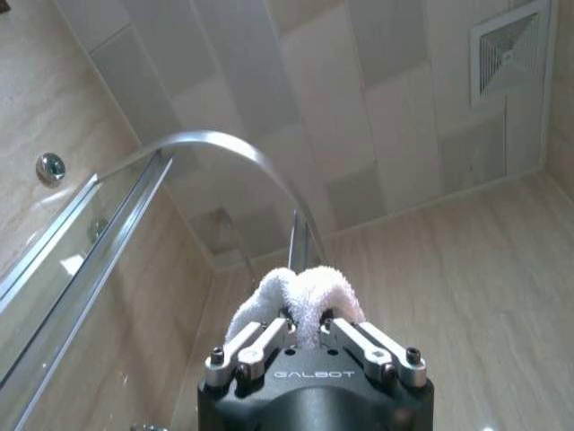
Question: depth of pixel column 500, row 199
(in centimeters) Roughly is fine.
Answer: 146 centimeters

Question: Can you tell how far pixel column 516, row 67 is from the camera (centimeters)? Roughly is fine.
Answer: 126 centimeters

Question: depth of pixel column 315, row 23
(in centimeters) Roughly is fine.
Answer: 125 centimeters

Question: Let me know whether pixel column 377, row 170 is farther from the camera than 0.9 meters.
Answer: yep

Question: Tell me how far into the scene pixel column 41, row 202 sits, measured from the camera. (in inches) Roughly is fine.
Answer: 44 inches

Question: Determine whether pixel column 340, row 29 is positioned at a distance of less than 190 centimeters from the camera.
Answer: yep

